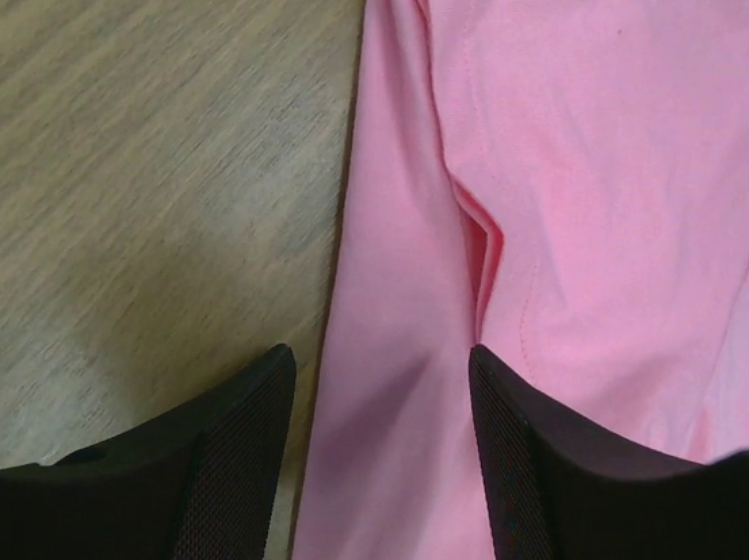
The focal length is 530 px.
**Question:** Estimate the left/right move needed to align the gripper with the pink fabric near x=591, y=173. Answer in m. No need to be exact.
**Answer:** That's 0.07 metres right.

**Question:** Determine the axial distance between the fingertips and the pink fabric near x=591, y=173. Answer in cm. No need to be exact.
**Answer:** Still 7 centimetres.

